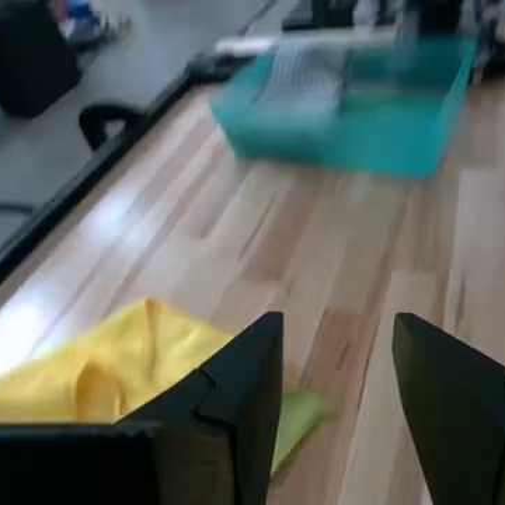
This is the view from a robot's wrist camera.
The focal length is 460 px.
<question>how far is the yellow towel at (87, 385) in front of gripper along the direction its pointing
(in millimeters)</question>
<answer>Roughly 150 millimeters ahead of the tips.</answer>
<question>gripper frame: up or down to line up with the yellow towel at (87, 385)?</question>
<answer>Shift down.</answer>
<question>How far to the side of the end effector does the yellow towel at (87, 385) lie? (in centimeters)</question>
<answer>Estimate: 15 centimeters left.</answer>
